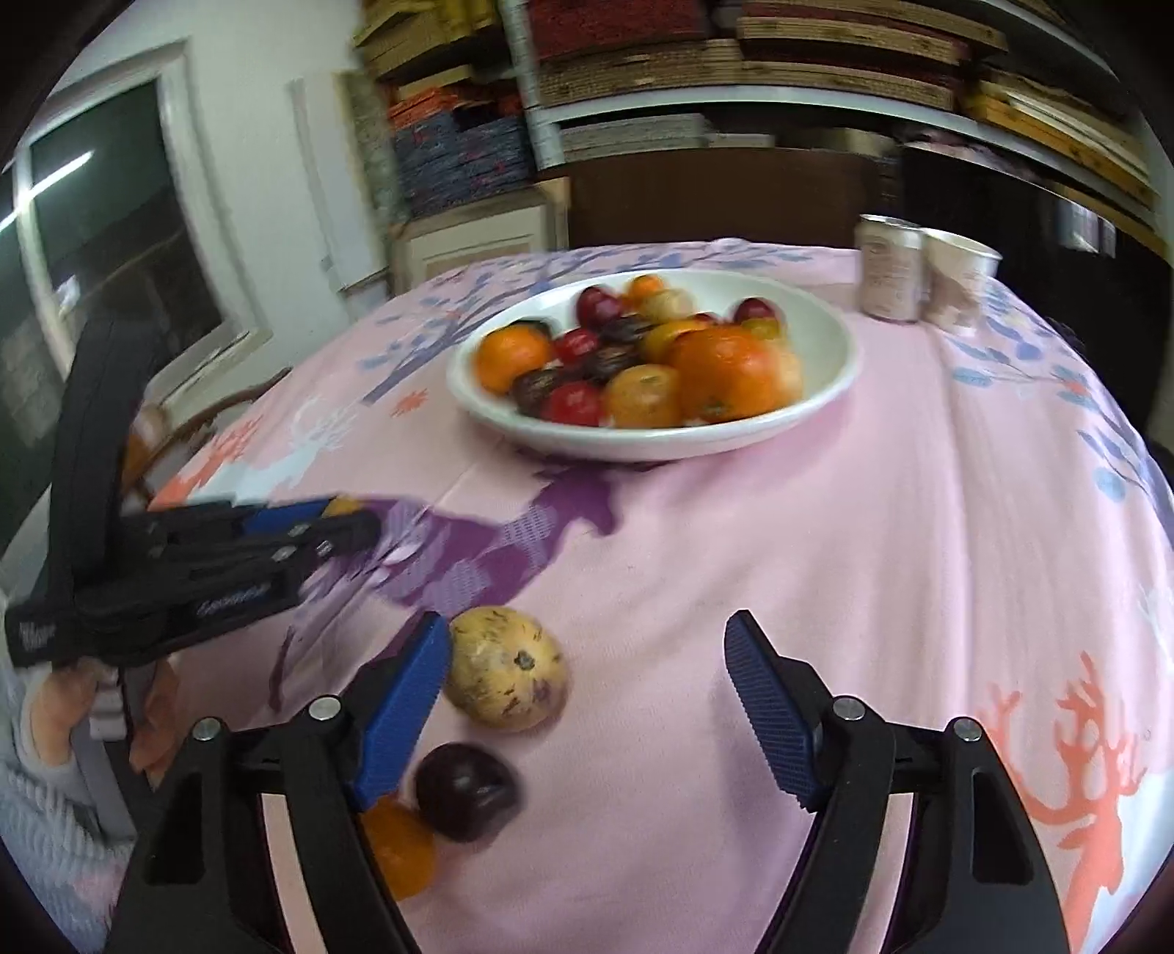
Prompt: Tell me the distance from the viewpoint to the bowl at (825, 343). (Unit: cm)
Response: Approx. 24.7 cm.

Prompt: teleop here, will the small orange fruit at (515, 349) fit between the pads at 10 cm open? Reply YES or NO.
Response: YES.

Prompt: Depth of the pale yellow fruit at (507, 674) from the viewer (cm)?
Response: Approx. 11.8 cm.

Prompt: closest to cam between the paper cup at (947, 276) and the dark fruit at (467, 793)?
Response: The dark fruit.

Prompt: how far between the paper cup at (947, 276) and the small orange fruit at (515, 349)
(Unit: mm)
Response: Approx. 354 mm.

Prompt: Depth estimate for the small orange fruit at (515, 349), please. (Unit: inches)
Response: Approx. 10.0 in.

